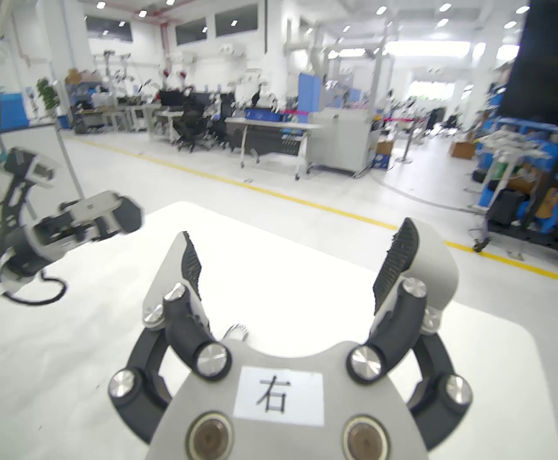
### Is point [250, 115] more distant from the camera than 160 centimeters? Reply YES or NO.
YES.

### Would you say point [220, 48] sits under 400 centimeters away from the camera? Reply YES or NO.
NO.

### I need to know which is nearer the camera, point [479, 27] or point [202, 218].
Point [202, 218].

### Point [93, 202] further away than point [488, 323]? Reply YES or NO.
NO.

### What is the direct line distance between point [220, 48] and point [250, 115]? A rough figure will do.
441 centimeters.

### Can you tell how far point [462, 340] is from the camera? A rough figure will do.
34 centimeters.

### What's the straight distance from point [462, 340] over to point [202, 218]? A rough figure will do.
67 centimeters.

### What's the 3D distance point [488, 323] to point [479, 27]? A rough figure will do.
753 centimeters.

